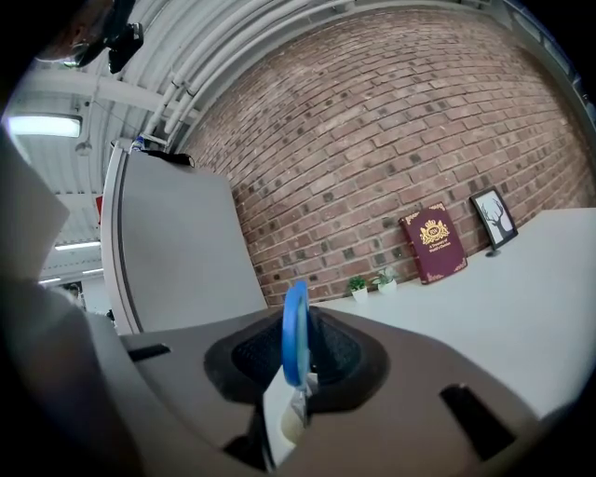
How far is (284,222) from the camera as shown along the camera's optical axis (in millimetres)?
647

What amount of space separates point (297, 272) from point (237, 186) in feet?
1.98

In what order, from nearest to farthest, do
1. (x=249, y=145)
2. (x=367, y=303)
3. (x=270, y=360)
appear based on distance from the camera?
1. (x=270, y=360)
2. (x=367, y=303)
3. (x=249, y=145)

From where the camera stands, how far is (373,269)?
1.614 feet

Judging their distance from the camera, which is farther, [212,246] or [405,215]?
[212,246]

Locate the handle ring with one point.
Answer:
[295,335]

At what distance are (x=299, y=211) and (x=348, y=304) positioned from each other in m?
0.43

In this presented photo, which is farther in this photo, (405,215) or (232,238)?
(232,238)

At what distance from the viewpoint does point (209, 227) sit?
0.53 m

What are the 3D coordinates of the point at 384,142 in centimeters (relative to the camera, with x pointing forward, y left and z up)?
(43.4, -32.8, 37.1)

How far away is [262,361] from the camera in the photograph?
0.215 feet

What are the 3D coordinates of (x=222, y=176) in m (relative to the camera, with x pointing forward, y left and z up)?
(0.675, 0.419, 0.334)

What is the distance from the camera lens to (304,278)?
0.62m

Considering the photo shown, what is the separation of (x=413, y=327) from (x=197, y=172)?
3.058ft

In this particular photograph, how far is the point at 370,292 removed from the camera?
487 millimetres

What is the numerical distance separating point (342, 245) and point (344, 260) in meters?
0.06

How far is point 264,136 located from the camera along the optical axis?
675 millimetres

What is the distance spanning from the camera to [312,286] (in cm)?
60.8
